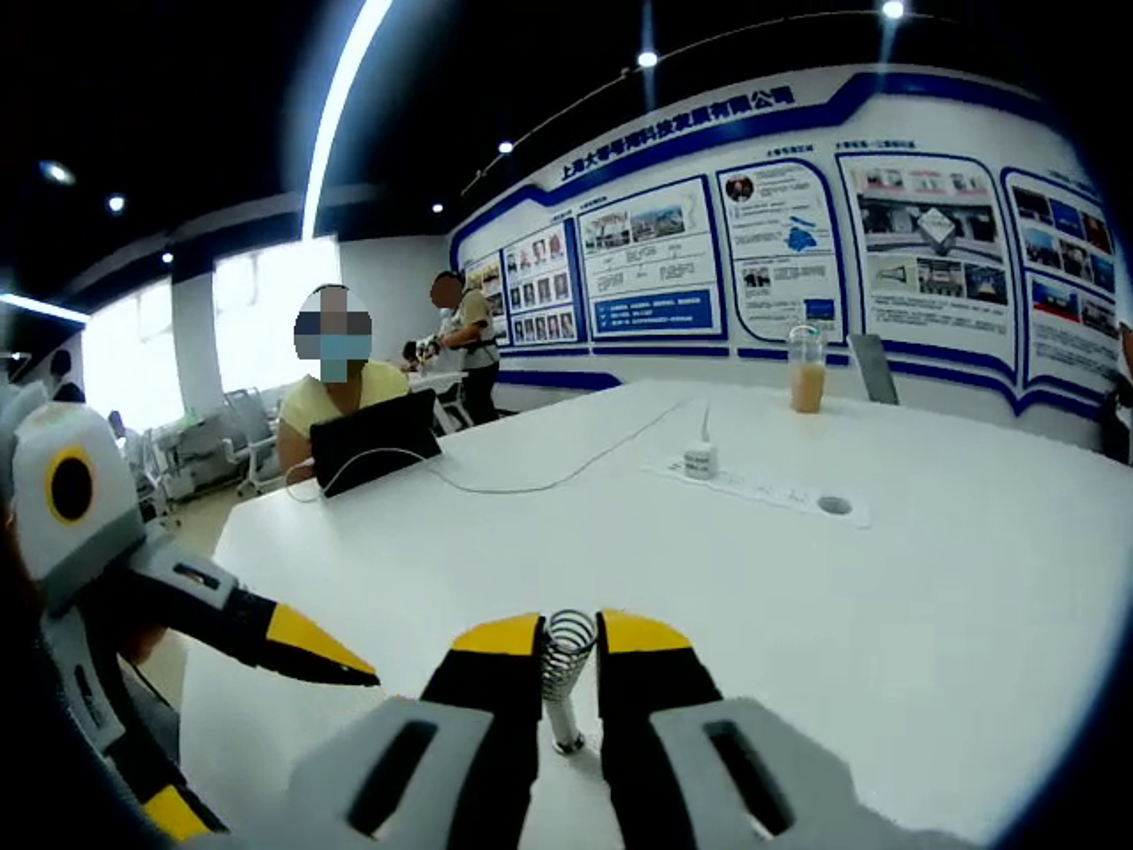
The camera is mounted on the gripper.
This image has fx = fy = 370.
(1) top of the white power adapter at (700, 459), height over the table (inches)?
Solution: roughly 1.6 inches
